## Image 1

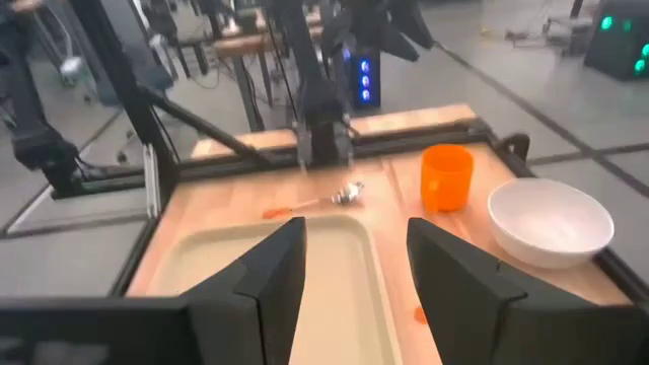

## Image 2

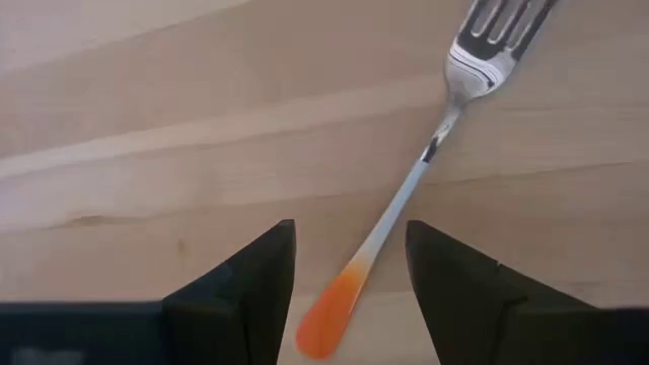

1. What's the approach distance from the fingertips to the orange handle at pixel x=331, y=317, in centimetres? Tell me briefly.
Around 3.1 centimetres forward.
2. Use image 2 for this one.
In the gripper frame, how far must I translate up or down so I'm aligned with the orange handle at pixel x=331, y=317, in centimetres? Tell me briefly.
It's 6.3 centimetres down.
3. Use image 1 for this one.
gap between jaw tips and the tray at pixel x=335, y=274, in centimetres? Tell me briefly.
Distance is 41.7 centimetres.
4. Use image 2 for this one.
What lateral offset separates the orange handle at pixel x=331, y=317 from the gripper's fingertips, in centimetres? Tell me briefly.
I'd say 0.7 centimetres to the left.
